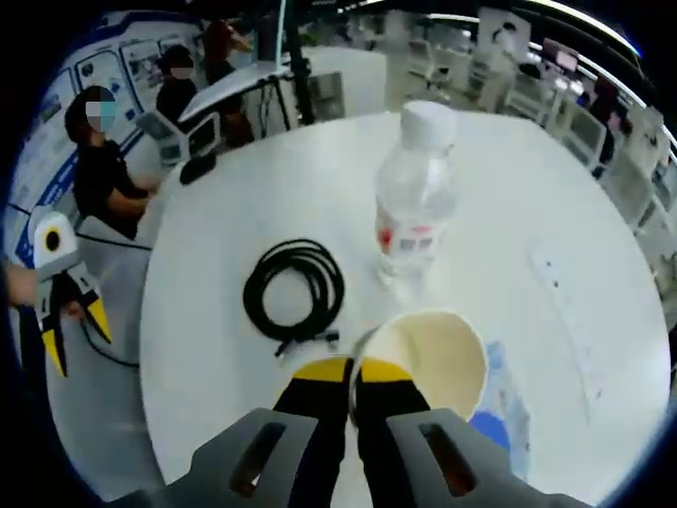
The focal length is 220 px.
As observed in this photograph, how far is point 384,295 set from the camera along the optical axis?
9.09 inches

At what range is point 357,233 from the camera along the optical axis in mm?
276

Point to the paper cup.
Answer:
(432, 360)

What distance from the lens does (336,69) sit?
128.4 centimetres

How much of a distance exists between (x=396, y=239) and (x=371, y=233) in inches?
4.59

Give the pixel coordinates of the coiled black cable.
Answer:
(293,290)

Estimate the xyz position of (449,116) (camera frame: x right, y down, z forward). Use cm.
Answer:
(5.3, -7.6, 9.4)

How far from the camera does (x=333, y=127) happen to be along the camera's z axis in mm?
437

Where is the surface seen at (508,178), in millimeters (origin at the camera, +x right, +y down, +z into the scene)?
(301, -153, 329)

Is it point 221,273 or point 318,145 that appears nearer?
point 221,273

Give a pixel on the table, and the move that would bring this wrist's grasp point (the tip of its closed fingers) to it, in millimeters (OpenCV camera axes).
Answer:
[212, 212], offset (-243, -134, 194)

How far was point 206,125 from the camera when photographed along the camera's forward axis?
1019 mm

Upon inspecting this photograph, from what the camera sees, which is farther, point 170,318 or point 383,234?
point 170,318

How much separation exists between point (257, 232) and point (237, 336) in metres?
0.14

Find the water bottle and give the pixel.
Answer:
(415,202)

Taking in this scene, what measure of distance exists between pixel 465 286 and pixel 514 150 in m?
0.43

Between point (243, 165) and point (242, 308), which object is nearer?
point (242, 308)

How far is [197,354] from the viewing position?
0.661 ft

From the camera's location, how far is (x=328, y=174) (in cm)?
34.3

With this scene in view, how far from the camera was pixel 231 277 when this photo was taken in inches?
9.94

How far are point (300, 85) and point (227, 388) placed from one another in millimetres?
731
